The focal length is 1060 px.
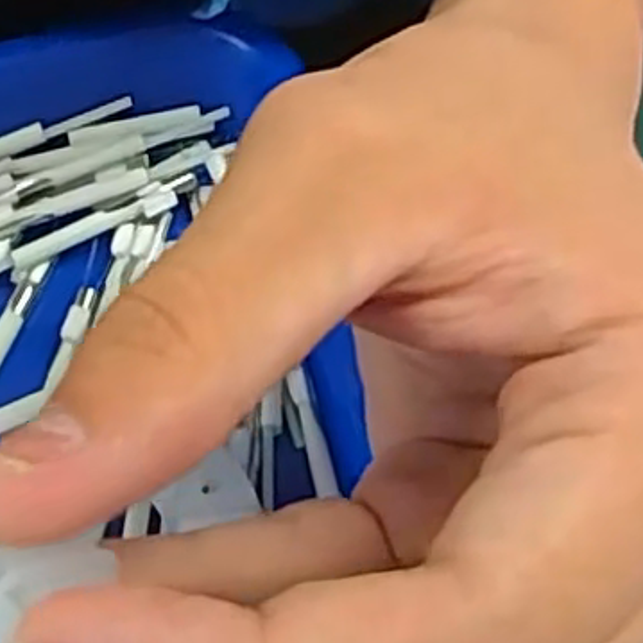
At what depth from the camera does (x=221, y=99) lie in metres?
0.266

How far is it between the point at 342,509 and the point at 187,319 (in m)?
0.061

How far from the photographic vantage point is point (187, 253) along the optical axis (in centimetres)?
11.9

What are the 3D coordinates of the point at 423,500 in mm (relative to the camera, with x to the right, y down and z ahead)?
(15, 27, 159)

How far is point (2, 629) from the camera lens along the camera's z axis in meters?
0.102

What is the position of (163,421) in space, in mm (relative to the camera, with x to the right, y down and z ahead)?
(-16, 10, 109)

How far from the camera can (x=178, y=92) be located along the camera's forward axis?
0.265 meters

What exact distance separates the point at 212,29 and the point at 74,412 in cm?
16.8

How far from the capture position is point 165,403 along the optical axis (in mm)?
109

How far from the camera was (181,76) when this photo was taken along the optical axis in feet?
0.865

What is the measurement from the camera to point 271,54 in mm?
260

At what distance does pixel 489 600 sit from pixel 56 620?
42 millimetres

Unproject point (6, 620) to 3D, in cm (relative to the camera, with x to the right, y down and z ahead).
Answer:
(-3.2, 3.0, 10.2)

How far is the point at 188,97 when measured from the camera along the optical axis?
26.6 centimetres

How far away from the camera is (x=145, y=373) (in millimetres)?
110
